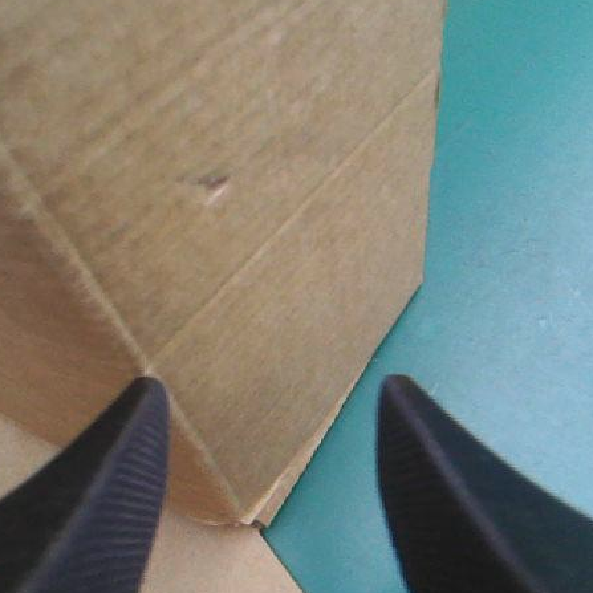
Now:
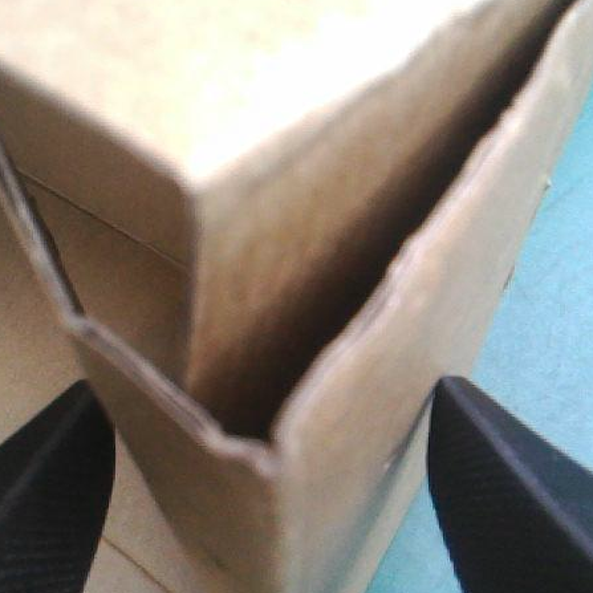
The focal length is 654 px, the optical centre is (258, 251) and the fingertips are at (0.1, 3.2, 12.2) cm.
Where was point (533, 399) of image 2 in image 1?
[500, 253]
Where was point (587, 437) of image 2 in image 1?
[555, 285]
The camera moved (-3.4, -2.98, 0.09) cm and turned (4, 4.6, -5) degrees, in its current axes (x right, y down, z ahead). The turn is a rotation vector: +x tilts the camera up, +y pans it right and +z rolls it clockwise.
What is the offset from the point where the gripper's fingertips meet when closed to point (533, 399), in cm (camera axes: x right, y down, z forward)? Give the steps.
Same point in image 1: (500, 253)
Lens distortion: small
With the camera's turn undone = (500, 253) rotated by (-4, -4.6, 5) degrees = (440, 316)
Shift in x = 440 - 533 = -93 px
Pixels from centre = 440 - 258 = 182 px
Depth = (focal length * move right - pixels from centre * move ahead) / shift = (654 * (-3.4) - 182 * 0.09) / (-93) = (-2223.6 - 16.38) / (-93) = -2239.98 / (-93) = 24.1 cm
Right of the camera = (x - centre x) * depth / focal length = (533 - 258) * 24.1 / 654 = 10.1 cm
Down from the camera = (y - centre y) * depth / focal length = (399 - 251) * 24.1 / 654 = 5.5 cm
From the fingertips = (right, down, depth) - fingertips = (10.1, 5.5, 24.1) - (0.1, 3.2, 12.2) = (10.0, 2.3, 11.9) cm
Between the fingers? no
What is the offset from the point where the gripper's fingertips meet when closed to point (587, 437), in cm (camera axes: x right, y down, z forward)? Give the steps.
Same point in image 1: (555, 285)
Lens distortion: small
With the camera's turn undone = (555, 285) rotated by (-4, -4.6, 5) degrees = (490, 352)
Shift in x = 490 - 587 = -97 px
Pixels from centre = 490 - 258 = 232 px
Depth = (focal length * move right - pixels from centre * move ahead) / shift = (654 * (-3.4) - 232 * 0.09) / (-97) = (-2223.6 - 20.88) / (-97) = -2244.48 / (-97) = 23.1 cm
Right of the camera = (x - centre x) * depth / focal length = (587 - 258) * 23.1 / 654 = 11.6 cm
Down from the camera = (y - centre y) * depth / focal length = (437 - 251) * 23.1 / 654 = 6.6 cm
From the fingertips = (right, down, depth) - fingertips = (11.6, 6.6, 23.1) - (0.1, 3.2, 12.2) = (11.5, 3.4, 10.9) cm
Between the fingers? no
